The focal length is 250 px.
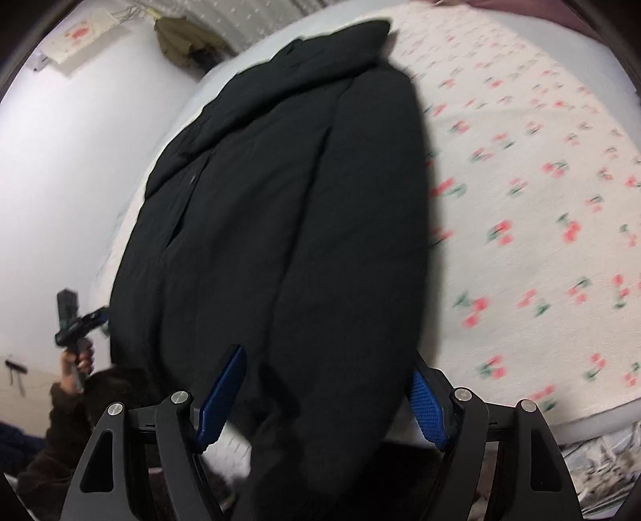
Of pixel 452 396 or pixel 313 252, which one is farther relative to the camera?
pixel 313 252

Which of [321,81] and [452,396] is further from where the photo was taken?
[321,81]

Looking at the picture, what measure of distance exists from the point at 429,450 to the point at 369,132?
199 mm

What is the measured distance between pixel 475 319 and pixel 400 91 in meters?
0.18

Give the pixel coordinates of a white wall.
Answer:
(80,140)

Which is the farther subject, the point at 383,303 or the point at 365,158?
the point at 365,158

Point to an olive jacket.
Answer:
(180, 40)

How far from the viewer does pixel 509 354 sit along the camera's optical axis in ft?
0.29

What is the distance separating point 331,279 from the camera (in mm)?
126

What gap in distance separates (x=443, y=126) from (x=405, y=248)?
0.12 m

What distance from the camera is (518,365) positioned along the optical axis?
0.277 ft

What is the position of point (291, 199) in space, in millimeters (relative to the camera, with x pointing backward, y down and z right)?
(-162, -55, -20)

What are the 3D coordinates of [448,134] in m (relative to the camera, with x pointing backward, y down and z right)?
(-0.140, -0.107, 0.093)

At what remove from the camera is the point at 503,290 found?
0.326 feet

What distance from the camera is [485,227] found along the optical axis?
0.370 feet

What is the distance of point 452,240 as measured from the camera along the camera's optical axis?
122mm

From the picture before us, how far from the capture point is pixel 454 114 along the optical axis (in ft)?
0.46

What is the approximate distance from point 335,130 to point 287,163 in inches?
1.84

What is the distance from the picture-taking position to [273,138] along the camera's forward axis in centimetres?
21.6
